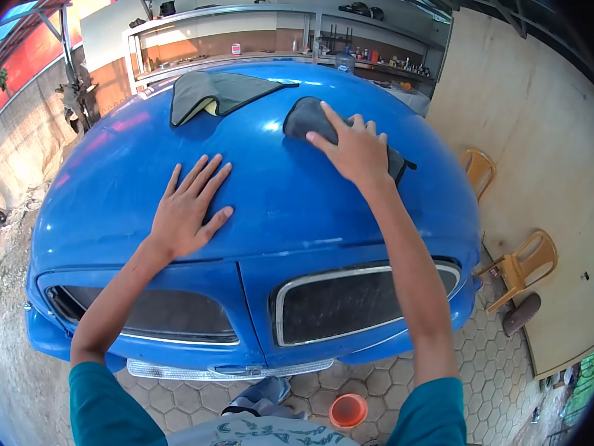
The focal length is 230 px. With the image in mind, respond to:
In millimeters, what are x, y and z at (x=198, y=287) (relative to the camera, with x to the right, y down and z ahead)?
(-165, 107, 346)

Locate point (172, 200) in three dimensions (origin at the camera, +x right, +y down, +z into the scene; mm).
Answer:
(-182, -35, 300)

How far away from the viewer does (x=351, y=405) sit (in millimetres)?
1003

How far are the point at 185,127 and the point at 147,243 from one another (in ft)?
0.770

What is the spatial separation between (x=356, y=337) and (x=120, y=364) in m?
1.547

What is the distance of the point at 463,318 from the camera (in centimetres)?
97.5

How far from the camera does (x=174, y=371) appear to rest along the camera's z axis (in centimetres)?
97.4

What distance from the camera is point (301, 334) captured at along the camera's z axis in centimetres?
54.9

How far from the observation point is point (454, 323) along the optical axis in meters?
0.956

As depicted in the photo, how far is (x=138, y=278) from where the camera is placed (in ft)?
0.832

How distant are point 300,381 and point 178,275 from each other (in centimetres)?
130.4

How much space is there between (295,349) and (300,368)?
65.6cm

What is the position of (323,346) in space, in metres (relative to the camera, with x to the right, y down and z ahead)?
(0.090, 0.387, 0.644)

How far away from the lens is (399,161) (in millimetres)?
367

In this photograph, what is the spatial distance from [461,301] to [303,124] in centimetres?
120.5

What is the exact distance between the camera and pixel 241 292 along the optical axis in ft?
1.215

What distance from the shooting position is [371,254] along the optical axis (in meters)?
0.397

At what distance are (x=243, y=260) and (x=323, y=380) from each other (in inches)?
52.26
